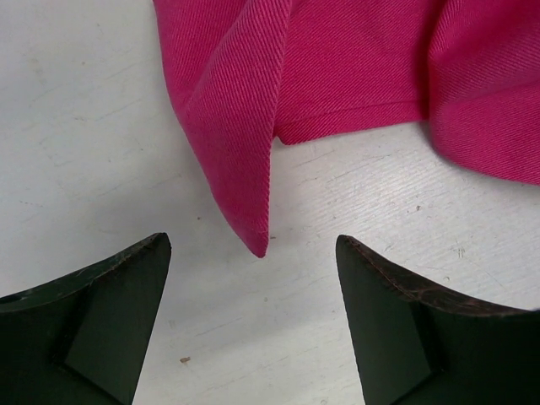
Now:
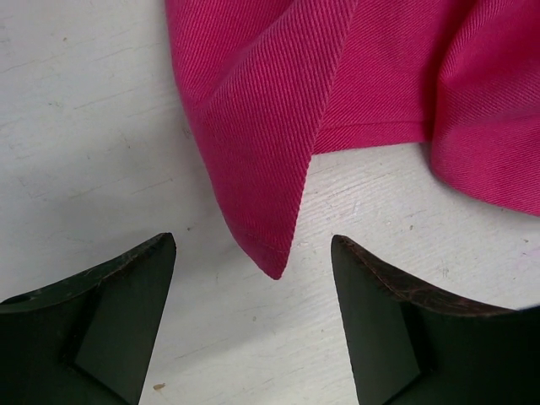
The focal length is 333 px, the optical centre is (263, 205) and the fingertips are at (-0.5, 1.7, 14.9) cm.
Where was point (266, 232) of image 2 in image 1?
[246, 215]
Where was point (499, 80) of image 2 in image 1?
[487, 50]
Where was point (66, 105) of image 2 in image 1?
[88, 119]
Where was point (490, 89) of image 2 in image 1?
[477, 61]
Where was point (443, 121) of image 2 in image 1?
[435, 98]
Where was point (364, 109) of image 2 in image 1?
[350, 94]
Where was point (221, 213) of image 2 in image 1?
[215, 200]
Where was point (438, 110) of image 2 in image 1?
[430, 88]
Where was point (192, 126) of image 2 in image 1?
[183, 126]
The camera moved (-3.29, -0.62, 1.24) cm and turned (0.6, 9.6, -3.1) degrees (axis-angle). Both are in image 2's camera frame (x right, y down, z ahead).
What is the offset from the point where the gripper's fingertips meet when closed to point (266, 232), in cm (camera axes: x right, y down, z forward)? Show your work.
Same point in image 1: (246, 215)
Lens distortion: small
Without the rotation = (246, 215) rotated by (-0.6, -9.6, 3.1) degrees = (188, 216)
Parallax in x = 188 - 266 = -78 px
Pixels from centre = 188 - 263 = -75 px
Depth = (focal length * move right - pixels from centre * move ahead) / parallax = (333 * (-3.29) - (-75) * 1.24) / (-78) = (-1095.57 - (-93)) / (-78) = -1002.57 / (-78) = 12.9 cm
Right of the camera = (x - centre x) * depth / focal length = (266 - 263) * 12.9 / 333 = 0.1 cm
Down from the camera = (y - centre y) * depth / focal length = (232 - 205) * 12.9 / 333 = 1.0 cm
From the fingertips = (right, down, depth) - fingertips = (0.1, 1.0, 12.9) - (-0.5, 1.7, 14.9) = (0.6, -0.7, -2.0) cm
If I closed now, would that point be between the fingertips? no
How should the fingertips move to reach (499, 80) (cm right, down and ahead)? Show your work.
Same point in image 1: (487, 50)
Lens distortion: small
Without the rotation = (487, 50) rotated by (-0.6, -9.6, 3.1) degrees = (420, 78)
Parallax in x = 420 - 499 = -79 px
Pixels from centre = 420 - 263 = 157 px
Depth = (focal length * move right - pixels from centre * move ahead) / parallax = (333 * (-3.29) - 157 * 1.24) / (-79) = (-1095.57 - 194.68) / (-79) = -1290.25 / (-79) = 16.3 cm
Right of the camera ≈ 11.8 cm
Down from the camera ≈ -6.2 cm
From the fingertips = (right, down, depth) - fingertips = (11.8, -6.2, 16.3) - (-0.5, 1.7, 14.9) = (12.3, -7.9, 1.4) cm
If I closed now, would that point be between the fingertips? no
